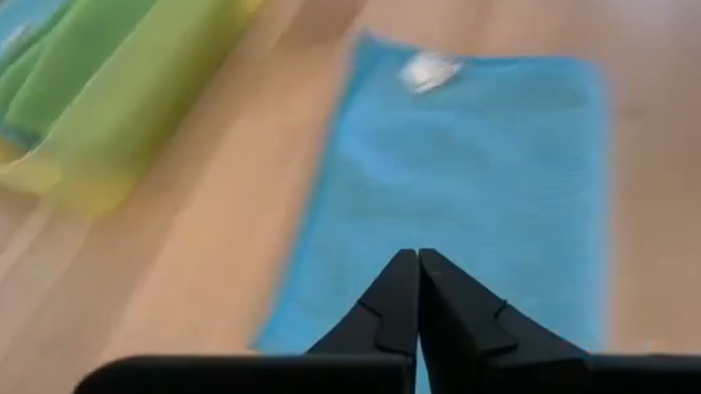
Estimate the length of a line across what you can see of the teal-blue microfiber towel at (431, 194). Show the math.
Real size: about 15.6 cm
Edge pixels: (312, 193), (606, 196)
Size in pixels = sqrt((606 - 312)^2 + (196 - 193)^2) = 294 px
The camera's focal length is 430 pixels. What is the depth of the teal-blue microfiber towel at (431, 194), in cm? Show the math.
Distance from the camera = focal length * real size / size in pixels = 430 * 15.6 / 294 = 22.8 cm
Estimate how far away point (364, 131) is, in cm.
25.8
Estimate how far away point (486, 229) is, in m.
0.217
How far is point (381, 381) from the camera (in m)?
0.034
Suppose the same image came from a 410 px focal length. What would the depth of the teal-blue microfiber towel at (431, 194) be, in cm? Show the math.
Distance from the camera = focal length * real size / size in pixels = 410 * 15.6 / 294 = 21.8 cm
